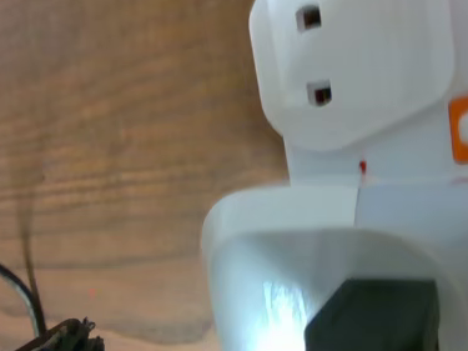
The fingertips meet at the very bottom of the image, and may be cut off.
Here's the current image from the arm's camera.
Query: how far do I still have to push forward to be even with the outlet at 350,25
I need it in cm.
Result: It's 3.2 cm.
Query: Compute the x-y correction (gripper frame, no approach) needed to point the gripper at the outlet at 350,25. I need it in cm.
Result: 1.7 cm right and 6.7 cm up should do it.
